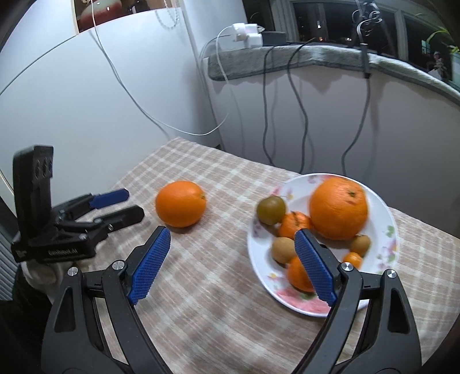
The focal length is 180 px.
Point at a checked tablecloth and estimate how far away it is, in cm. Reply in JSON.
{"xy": [201, 301], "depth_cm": 16.2}
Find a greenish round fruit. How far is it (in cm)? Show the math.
Pixel: (271, 209)
Opposite edges: (257, 217), (285, 204)
Span in the image = √((285 - 257)² + (217 - 204)²) = 31 px
True span ≈ 3.3 cm
Depth = focal length × true span / span in the image = 180 × 3.3 / 31 = 19.2 cm
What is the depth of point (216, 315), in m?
0.147
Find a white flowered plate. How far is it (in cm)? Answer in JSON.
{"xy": [382, 207], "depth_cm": 15.7}
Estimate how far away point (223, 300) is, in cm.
16.1
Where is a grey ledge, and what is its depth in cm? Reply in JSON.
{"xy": [285, 59], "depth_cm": 29.8}
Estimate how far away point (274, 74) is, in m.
0.346
